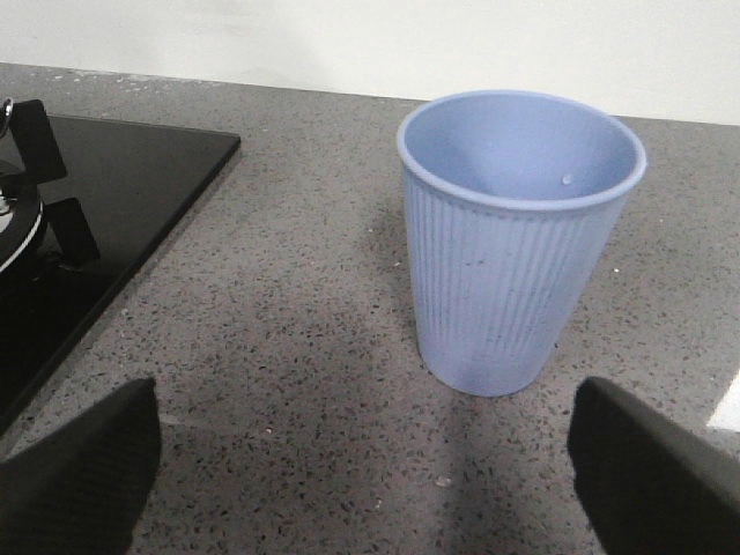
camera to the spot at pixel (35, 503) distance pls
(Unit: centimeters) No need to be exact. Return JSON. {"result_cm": 7}
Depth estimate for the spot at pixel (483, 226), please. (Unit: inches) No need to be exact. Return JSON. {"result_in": 7}
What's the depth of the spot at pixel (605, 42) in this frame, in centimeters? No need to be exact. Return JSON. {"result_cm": 41}
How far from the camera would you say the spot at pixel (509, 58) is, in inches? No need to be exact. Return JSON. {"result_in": 17}
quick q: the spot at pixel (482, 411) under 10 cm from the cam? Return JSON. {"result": false}
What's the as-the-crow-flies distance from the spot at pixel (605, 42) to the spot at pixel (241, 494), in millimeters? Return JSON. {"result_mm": 386}
